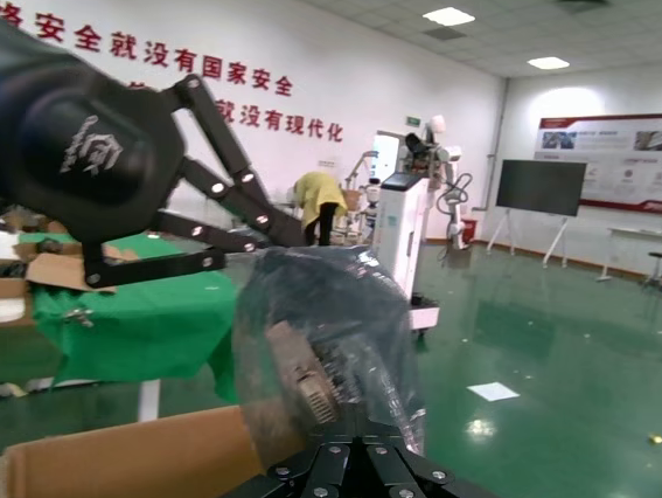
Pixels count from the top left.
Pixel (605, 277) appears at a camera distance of 712.5 centimeters.
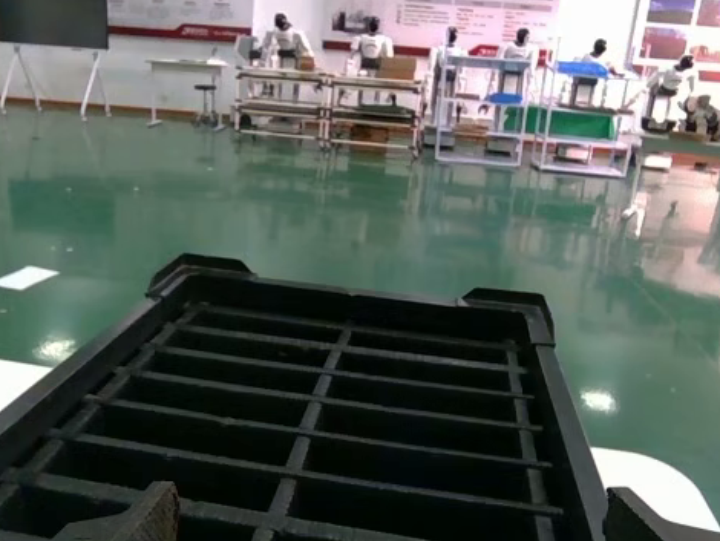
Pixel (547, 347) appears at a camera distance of 46.9 centimeters.
